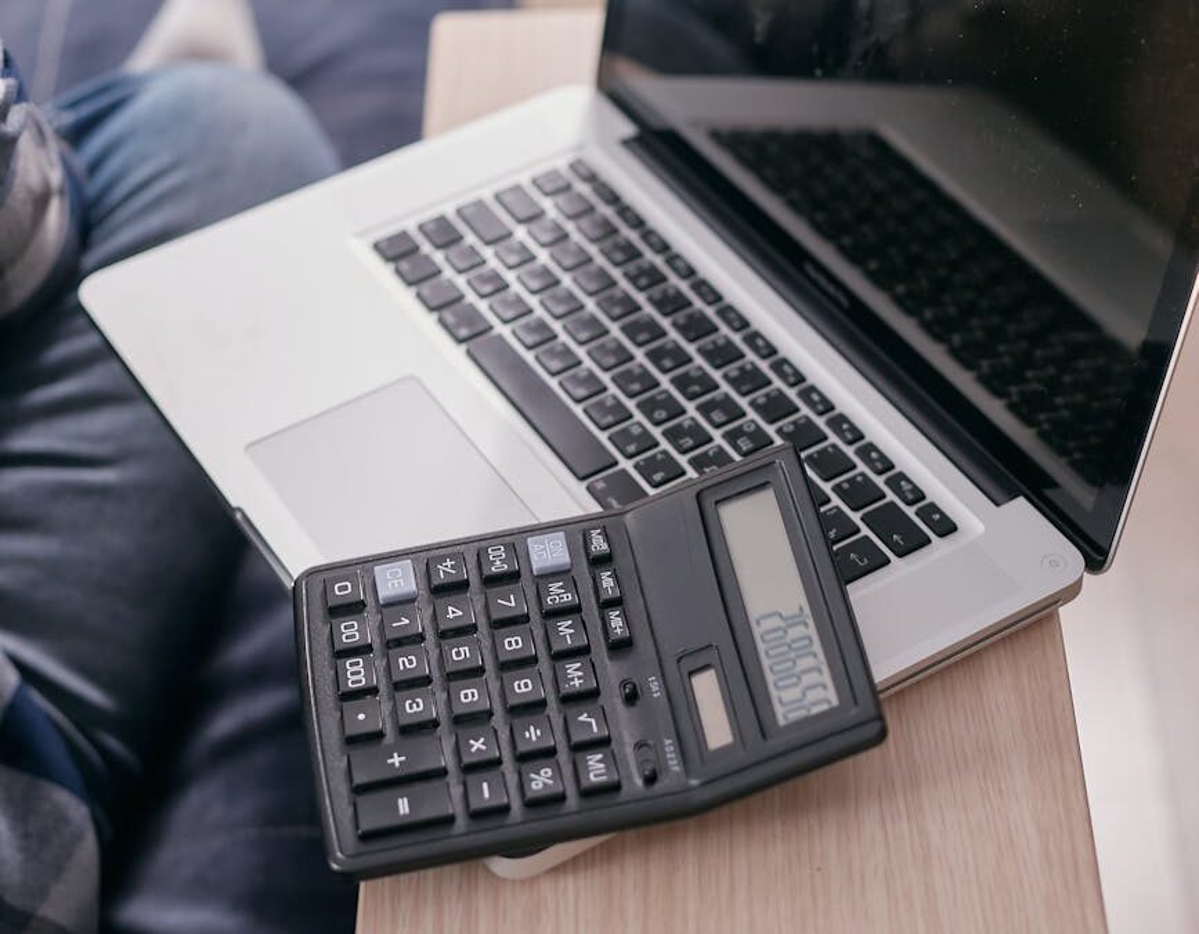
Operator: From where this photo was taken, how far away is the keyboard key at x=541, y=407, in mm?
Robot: From the viewpoint of this photo, the keyboard key at x=541, y=407 is 811 mm away.
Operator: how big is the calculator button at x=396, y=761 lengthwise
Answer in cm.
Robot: Judging from the image, the calculator button at x=396, y=761 is about 3.2 cm long.
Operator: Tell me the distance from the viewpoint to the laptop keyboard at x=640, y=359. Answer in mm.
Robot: The camera is separated from the laptop keyboard at x=640, y=359 by 830 mm.
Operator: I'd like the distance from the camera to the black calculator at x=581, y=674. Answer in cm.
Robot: The camera is separated from the black calculator at x=581, y=674 by 70.8 cm.
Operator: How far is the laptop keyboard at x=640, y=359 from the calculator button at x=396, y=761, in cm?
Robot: Between the laptop keyboard at x=640, y=359 and the calculator button at x=396, y=761, the distance is 22.5 cm.
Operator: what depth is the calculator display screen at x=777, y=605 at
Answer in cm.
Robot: Seen from the camera, the calculator display screen at x=777, y=605 lies at a depth of 71.5 cm.
